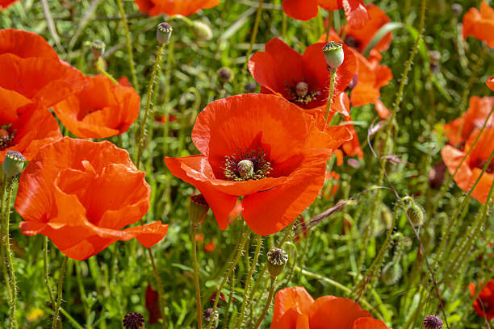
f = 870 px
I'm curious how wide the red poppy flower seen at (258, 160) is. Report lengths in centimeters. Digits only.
8.0

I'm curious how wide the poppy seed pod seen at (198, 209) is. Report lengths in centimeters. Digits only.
0.8

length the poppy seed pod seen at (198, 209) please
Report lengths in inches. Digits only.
0.5

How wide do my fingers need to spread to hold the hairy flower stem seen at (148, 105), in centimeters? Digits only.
0.2

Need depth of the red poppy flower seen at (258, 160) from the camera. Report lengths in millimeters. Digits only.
392

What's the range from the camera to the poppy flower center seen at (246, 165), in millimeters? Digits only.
372

